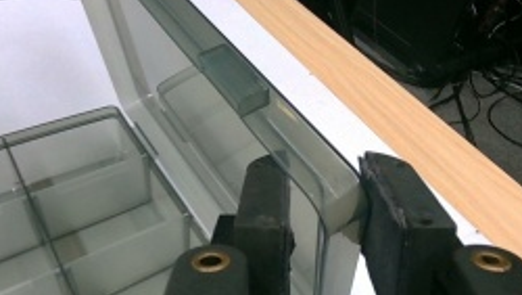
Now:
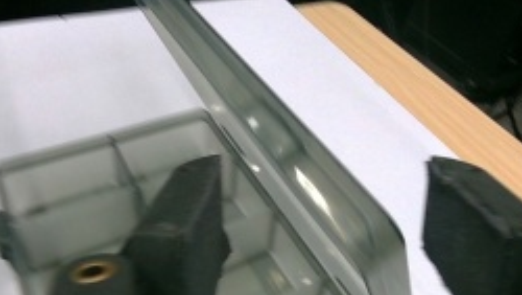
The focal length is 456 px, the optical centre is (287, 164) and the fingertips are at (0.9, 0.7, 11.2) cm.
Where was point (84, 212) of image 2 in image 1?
out of view
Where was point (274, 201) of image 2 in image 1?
[185, 204]
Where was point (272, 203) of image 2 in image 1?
[183, 206]
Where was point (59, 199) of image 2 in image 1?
out of view
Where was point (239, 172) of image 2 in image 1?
[151, 174]
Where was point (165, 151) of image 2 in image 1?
[69, 154]
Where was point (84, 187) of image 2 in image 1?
out of view
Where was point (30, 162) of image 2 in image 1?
out of view
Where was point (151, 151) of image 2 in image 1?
[52, 154]
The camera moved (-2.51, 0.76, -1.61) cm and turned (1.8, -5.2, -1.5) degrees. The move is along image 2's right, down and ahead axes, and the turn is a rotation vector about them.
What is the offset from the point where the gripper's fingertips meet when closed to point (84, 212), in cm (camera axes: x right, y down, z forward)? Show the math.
Match in image 1: out of view, so can't triangulate
Estimated depth ≈ 24.4 cm
Right of the camera = (x - centre x) · depth / focal length = (84 - 287) · 24.4 / 456 = -10.9 cm
Down from the camera = (y - centre y) · depth / focal length = (212 - 164) · 24.4 / 456 = 2.6 cm
From the fingertips = (right, down, depth) - fingertips = (-10.9, 2.6, 24.4) - (0.9, 0.7, 11.2) = (-11.8, 1.9, 13.2) cm
Between the fingers? no
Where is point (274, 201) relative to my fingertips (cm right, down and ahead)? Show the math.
Match in image 1: (185, 204)
Lens distortion: small
Corrected for the turn = (185, 204) rotated by (-1.8, 5.2, 1.5) degrees = (226, 216)
Parallax in x = 226 - 274 = -48 px
Pixels from centre = 226 - 287 = -61 px
Depth = (focal length · move right - pixels from centre · move ahead) / parallax = (456 · (-2.51) - (-61) · (-1.61)) / (-48) = (-1144.56 - 98.21) / (-48) = -1242.77 / (-48) = 25.9 cm
Right of the camera = (x - centre x) · depth / focal length = (274 - 287) · 25.9 / 456 = -0.7 cm
Down from the camera = (y - centre y) · depth / focal length = (201 - 164) · 25.9 / 456 = 2.1 cm
From the fingertips = (right, down, depth) - fingertips = (-0.7, 2.1, 25.9) - (0.9, 0.7, 11.2) = (-1.6, 1.4, 14.7) cm
Between the fingers? no
